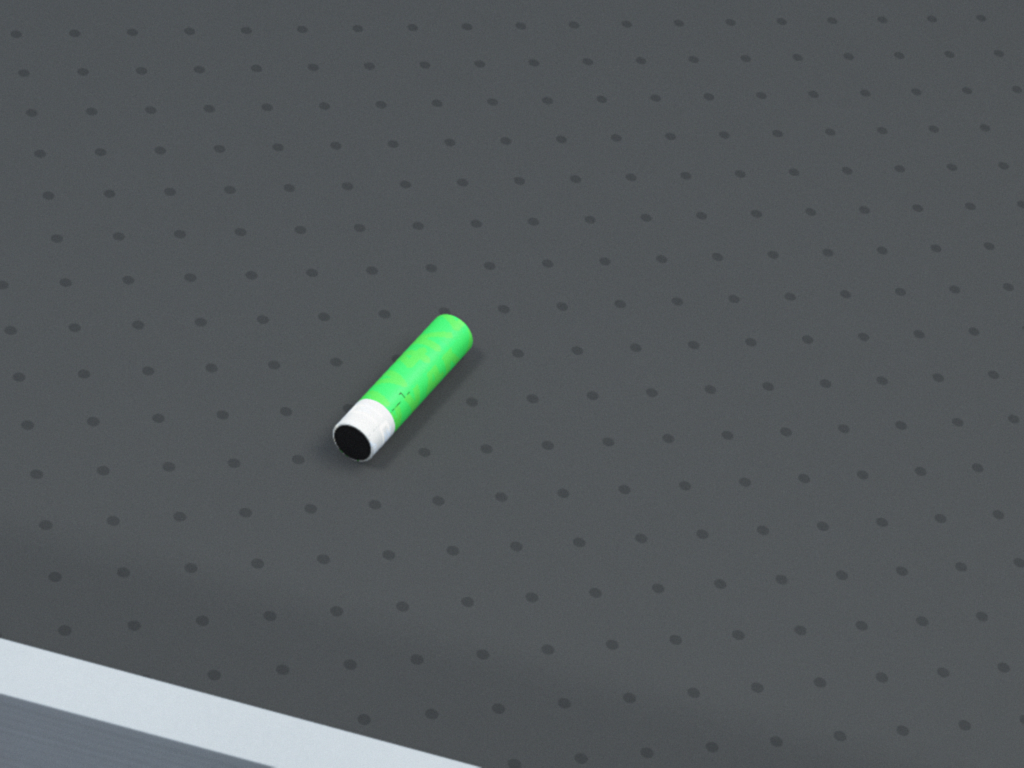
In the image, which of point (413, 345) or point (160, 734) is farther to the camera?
point (413, 345)

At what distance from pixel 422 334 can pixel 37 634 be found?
12.0 cm

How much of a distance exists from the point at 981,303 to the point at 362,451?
169 mm

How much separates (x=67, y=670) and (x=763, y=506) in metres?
0.361

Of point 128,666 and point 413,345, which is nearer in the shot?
point 128,666

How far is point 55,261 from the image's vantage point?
0.724 m

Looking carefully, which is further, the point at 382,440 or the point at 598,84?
the point at 598,84

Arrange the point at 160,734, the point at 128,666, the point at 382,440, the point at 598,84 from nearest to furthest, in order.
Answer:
the point at 160,734
the point at 128,666
the point at 382,440
the point at 598,84

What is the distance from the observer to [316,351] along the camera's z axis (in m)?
0.719

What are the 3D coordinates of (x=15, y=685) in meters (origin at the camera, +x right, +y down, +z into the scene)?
(-0.057, 0.035, 0.364)

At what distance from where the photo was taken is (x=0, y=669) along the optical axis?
365 mm

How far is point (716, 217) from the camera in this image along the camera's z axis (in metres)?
0.776

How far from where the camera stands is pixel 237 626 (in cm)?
66.0

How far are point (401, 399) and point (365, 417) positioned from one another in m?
0.011

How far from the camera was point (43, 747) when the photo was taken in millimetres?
368

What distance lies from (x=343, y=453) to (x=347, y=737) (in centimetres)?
33.3

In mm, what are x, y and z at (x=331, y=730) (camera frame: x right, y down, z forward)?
(-21, 40, 367)

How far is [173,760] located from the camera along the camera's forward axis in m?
0.365

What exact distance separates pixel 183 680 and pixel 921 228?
23.9 centimetres

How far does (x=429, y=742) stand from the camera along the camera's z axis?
25.52 inches

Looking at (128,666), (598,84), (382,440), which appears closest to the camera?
(128,666)

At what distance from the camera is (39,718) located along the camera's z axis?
1.196ft

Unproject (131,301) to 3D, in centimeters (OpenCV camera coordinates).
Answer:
(-8.6, -1.9, 72.0)
